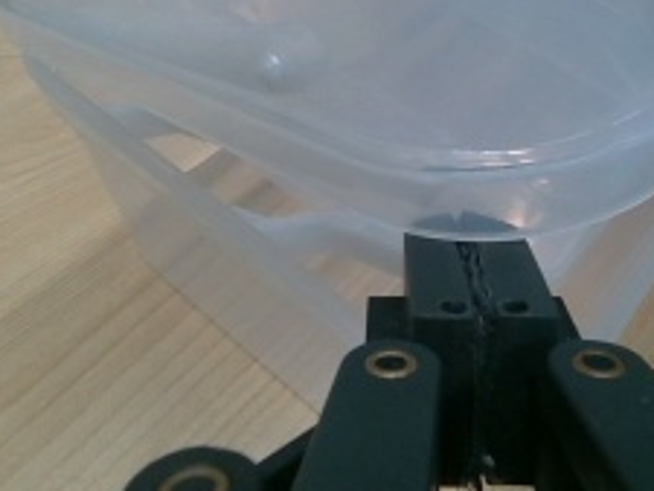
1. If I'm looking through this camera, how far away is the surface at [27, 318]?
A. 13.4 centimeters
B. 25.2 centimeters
B.
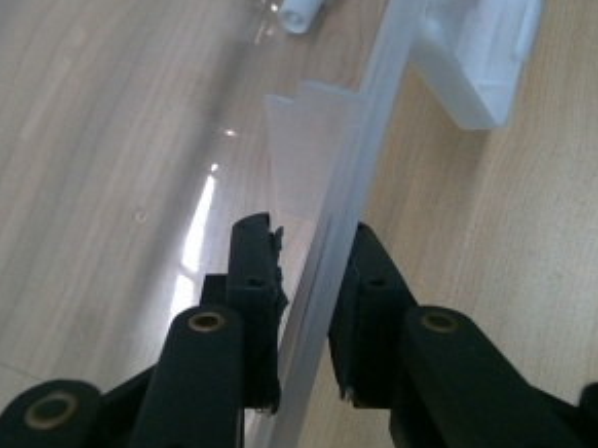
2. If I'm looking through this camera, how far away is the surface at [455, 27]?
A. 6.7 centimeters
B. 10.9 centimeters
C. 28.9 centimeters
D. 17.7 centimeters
B.
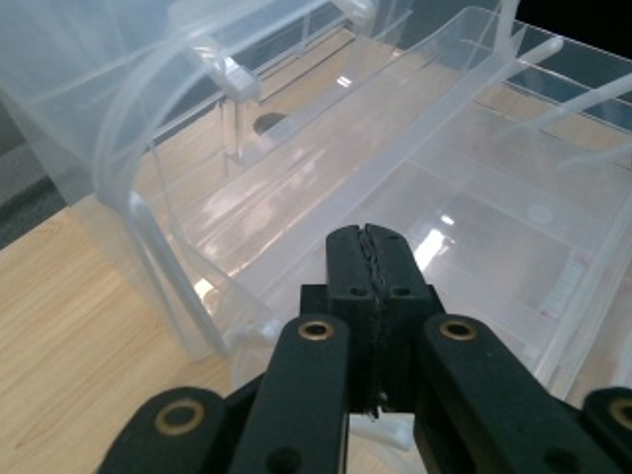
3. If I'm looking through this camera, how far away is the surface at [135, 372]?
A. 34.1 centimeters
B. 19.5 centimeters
A.
